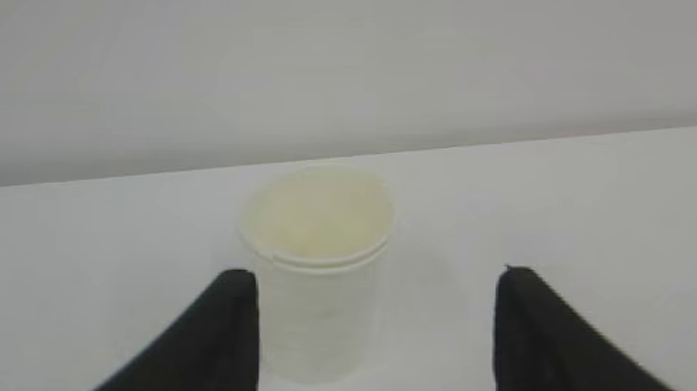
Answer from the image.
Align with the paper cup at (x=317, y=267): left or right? left
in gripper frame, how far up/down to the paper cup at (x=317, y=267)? down 8.1 centimetres
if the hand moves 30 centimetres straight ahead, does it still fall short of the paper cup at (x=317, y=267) no
